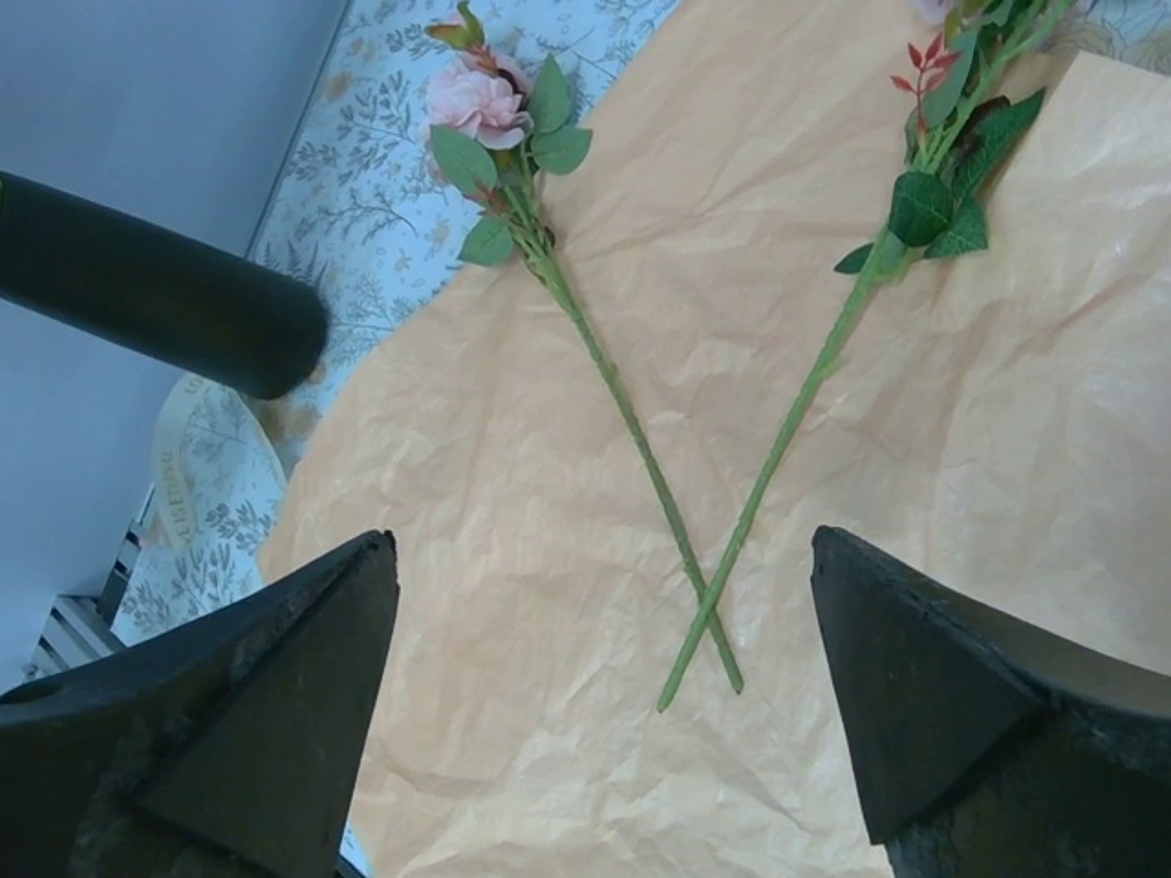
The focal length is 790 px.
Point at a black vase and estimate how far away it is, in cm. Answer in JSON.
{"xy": [145, 288], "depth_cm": 50.1}
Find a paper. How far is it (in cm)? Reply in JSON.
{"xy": [1087, 438], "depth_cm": 29.4}
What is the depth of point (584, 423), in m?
0.448
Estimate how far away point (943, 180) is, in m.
0.352
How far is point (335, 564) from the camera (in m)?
0.120
